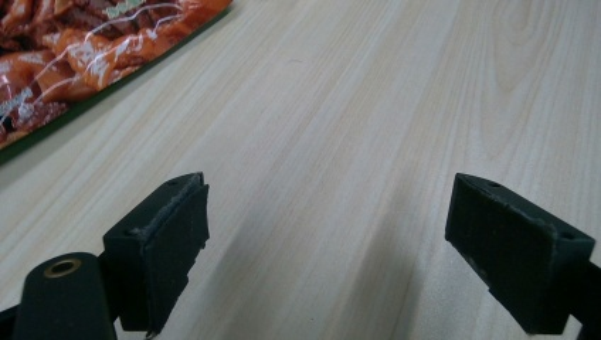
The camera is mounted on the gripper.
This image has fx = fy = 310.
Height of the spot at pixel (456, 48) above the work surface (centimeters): 0.0
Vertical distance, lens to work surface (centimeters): 11.7
